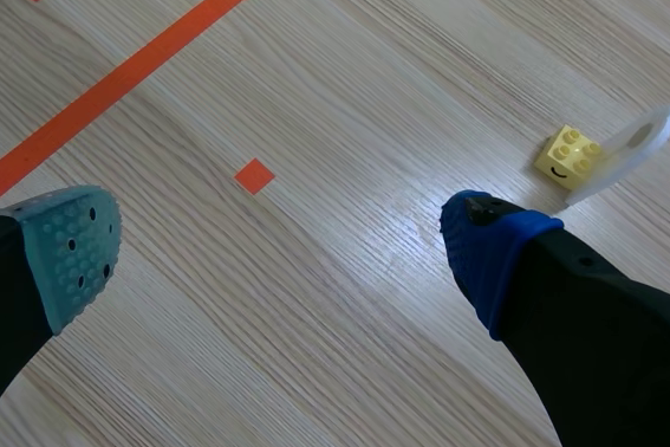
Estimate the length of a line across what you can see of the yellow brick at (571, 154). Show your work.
True size ≈ 3.8 cm
Endpoints: (555, 180), (583, 136)
Size in pixels = √((583 - 555)² + (180 - 136)²) = 52 px
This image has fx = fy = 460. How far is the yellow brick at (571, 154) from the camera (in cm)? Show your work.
Depth = focal length × true size / size in pixels = 460 × 3.8 / 52 = 33.6 cm
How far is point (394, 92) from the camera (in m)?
0.351
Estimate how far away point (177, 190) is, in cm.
30.3
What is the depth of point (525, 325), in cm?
9.3
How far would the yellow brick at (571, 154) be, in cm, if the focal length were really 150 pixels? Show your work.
Depth = focal length × true size / size in pixels = 150 × 3.8 / 52 = 11.0 cm
